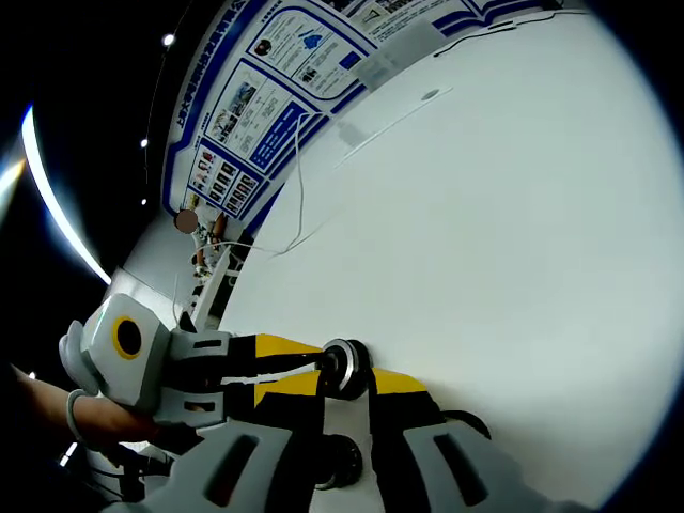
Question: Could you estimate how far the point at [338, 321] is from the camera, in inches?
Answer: The point at [338, 321] has a depth from the camera of 7.6 inches.

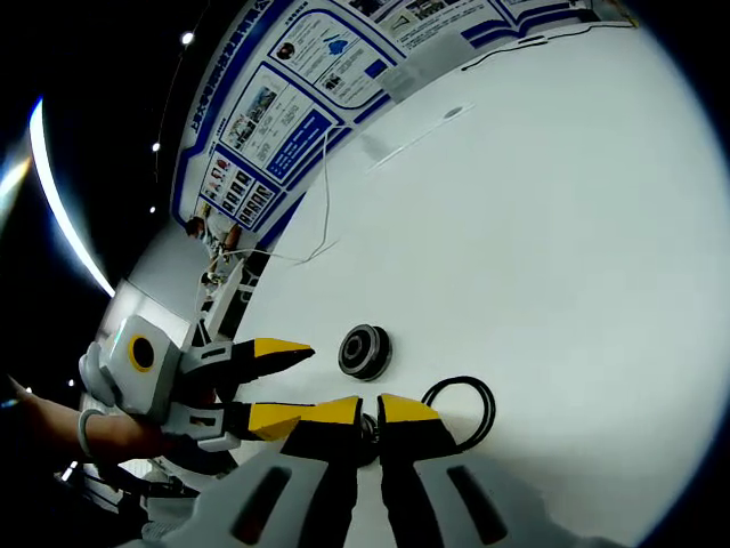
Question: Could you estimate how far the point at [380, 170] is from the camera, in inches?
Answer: The point at [380, 170] has a depth from the camera of 17.2 inches.

